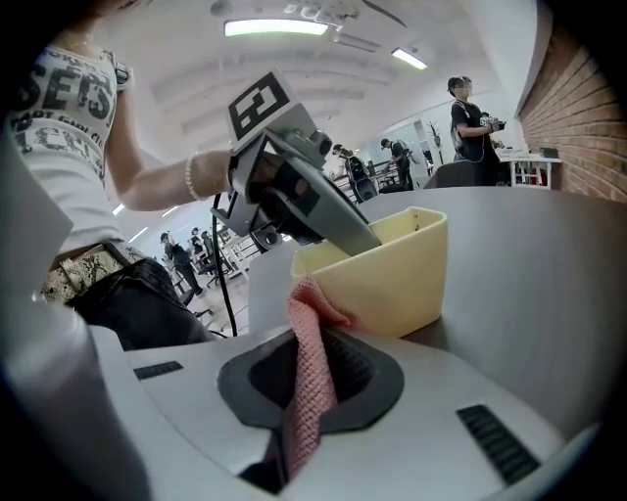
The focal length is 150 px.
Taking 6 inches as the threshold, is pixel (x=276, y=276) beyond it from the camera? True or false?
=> True.
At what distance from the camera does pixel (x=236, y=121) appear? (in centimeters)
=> About 8.7 centimeters.
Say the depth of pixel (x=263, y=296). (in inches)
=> It's roughly 11.8 inches from the lens.
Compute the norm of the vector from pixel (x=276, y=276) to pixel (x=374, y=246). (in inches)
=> Around 12.1 inches, point to point.
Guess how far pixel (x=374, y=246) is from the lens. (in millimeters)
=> The camera is 106 millimeters from pixel (x=374, y=246).
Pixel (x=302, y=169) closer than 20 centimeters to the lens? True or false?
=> True.
